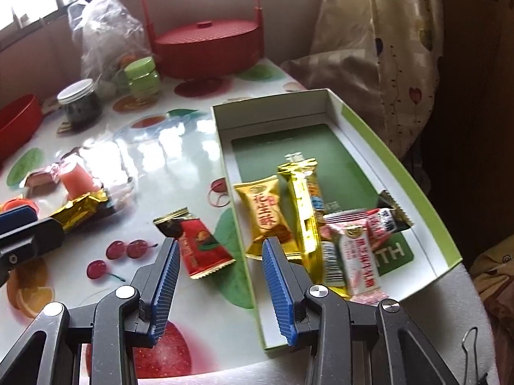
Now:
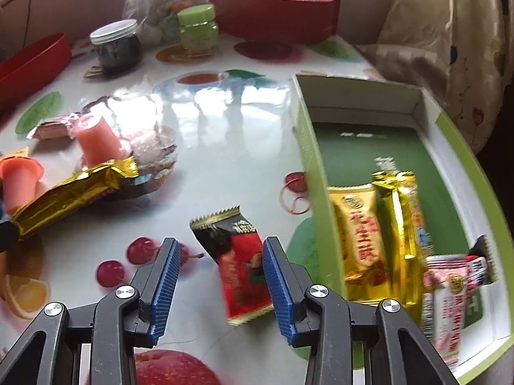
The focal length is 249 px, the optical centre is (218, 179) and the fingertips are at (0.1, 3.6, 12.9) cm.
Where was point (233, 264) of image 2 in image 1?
[186, 240]
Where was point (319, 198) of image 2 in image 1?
[229, 191]
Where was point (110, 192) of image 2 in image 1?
[90, 215]
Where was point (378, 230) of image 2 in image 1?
[276, 204]
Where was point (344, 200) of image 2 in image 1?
[250, 189]
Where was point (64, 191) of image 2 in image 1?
[58, 218]
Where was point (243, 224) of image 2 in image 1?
[189, 216]
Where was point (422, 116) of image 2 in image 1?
[332, 112]
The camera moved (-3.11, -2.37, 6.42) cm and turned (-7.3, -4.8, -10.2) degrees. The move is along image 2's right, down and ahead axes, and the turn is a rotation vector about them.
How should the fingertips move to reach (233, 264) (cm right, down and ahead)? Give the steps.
In image 1: (186, 240)
Lens distortion: small
With the camera's turn undone = (186, 240) rotated by (7.3, 4.8, 10.2) degrees = (200, 202)
Parallax in y = 202 - 264 = -62 px
Pixels from centre = 202 - 179 = 23 px
Depth = (focal length × move down - pixels from centre × move ahead) / parallax = (249 × (-2.37) - 23 × 6.42) / (-62) = (-590.13 - 147.66) / (-62) = -737.79 / (-62) = 11.9 cm
Right of the camera ≈ 0.8 cm
Down from the camera ≈ 4.2 cm
From the fingertips = (right, down, depth) - fingertips = (0.8, 4.2, 11.9) - (0.1, 3.6, 12.9) = (0.7, 0.6, -1.0) cm
Between the fingers? yes
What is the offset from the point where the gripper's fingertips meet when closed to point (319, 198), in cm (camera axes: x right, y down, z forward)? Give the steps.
In image 1: (229, 191)
Lens distortion: too large to triangulate
Depth by eye ≈ 13.0 cm
Right of the camera ≈ 5.6 cm
Down from the camera ≈ 1.1 cm
From the fingertips = (right, down, depth) - fingertips = (5.6, 1.1, 13.0) - (0.1, 3.6, 12.9) = (5.5, -2.5, 0.1) cm
Between the fingers? no
